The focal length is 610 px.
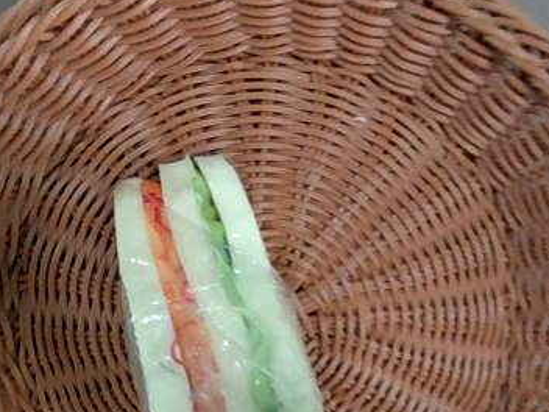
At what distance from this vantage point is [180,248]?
21.0 cm

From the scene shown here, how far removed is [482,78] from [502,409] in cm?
14.2

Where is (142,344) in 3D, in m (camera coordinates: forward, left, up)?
(0.190, 0.042, -0.044)

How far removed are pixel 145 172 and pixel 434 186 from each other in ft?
0.394

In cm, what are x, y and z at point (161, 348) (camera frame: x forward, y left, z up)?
(18.8, 3.5, -4.5)

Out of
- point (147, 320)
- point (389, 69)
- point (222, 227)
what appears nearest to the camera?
point (147, 320)

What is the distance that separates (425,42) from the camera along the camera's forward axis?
22.7 cm

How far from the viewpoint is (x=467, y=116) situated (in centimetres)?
24.3

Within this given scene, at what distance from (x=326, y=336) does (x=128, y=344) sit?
8.2 cm

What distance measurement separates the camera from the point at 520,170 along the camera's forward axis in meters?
0.240

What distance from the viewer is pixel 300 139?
0.829ft

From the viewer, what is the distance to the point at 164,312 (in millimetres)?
195

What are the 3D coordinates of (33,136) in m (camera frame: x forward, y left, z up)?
(0.242, 0.094, 0.027)

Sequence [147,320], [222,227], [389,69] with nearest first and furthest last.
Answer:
[147,320] → [222,227] → [389,69]

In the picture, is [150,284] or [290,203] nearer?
[150,284]

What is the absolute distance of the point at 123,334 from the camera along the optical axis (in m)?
0.251

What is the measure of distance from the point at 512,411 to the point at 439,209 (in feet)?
0.308

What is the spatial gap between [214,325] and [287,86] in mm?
110

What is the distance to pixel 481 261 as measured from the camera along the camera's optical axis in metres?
0.254

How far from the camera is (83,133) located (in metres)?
0.258

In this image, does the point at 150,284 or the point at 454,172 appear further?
the point at 454,172

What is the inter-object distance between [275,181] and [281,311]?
7.0 cm

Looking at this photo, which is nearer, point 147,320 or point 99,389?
point 147,320
